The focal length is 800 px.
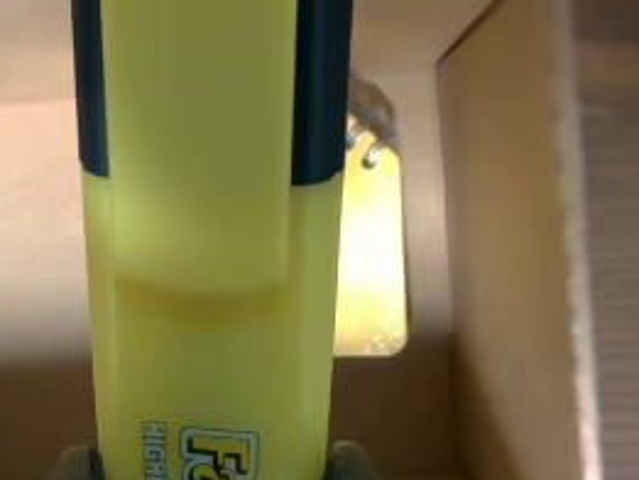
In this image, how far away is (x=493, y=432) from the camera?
224 millimetres

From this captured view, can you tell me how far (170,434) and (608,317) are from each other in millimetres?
217

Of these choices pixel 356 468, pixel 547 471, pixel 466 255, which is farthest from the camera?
pixel 466 255

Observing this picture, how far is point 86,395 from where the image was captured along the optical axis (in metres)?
0.254

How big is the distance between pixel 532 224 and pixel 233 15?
130 mm

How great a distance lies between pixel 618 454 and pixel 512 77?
0.462 feet

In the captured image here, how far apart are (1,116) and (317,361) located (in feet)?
0.691

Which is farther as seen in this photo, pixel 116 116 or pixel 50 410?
pixel 50 410

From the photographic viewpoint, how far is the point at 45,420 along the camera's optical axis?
0.831 ft

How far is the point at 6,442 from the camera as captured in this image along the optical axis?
0.253m

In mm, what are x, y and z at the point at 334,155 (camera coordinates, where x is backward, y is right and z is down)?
(-70, 1, -7)

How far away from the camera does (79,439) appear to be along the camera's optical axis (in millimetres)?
254

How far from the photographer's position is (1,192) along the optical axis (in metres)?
0.251

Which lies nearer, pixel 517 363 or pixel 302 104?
pixel 302 104

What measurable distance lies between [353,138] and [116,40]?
0.184m

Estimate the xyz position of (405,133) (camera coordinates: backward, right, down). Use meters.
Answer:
(-0.260, 0.026, -0.034)

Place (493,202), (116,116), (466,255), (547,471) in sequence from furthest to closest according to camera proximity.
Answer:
(466,255) → (493,202) → (547,471) → (116,116)

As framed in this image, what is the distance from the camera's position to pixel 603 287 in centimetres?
26.5

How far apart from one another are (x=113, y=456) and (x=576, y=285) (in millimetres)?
110

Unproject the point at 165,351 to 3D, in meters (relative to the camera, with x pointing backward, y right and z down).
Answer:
(-0.073, -0.014, 0.010)

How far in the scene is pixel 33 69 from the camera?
214mm

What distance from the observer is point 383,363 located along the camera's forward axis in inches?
10.25

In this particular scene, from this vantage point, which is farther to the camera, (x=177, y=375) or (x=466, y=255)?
(x=466, y=255)
